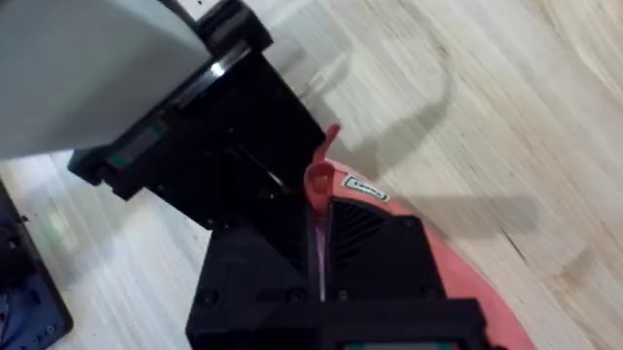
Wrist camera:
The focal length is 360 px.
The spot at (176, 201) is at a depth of 7in.
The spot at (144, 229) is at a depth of 14in.
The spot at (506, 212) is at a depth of 12in.
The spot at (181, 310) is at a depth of 13in.
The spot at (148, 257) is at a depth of 13in.
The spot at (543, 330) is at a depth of 11in.
